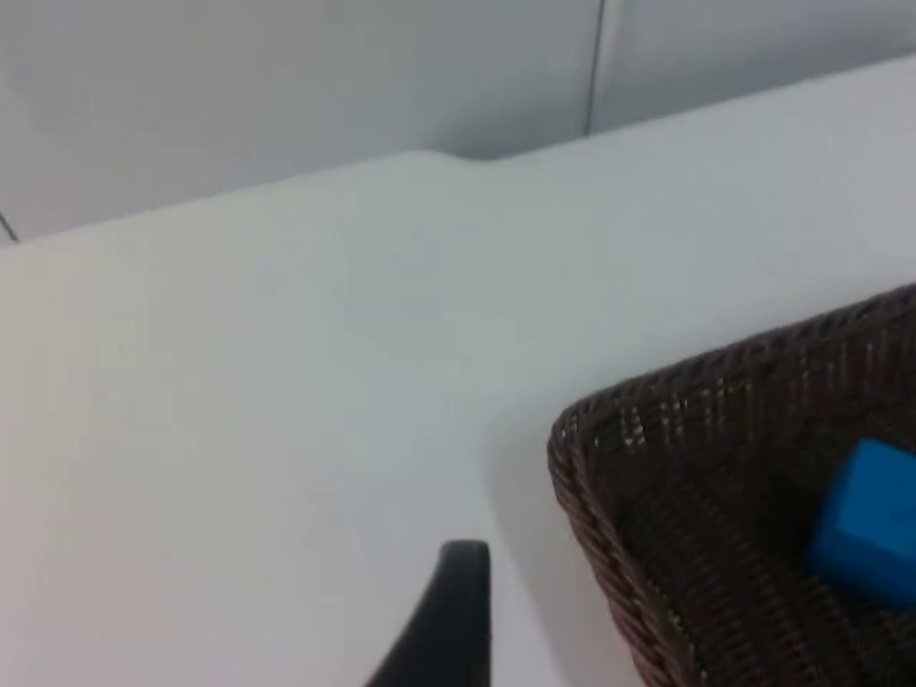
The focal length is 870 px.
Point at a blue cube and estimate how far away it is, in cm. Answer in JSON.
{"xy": [866, 523], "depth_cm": 37.8}
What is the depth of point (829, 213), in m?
0.572
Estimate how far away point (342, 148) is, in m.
0.588
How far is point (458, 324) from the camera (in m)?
0.529
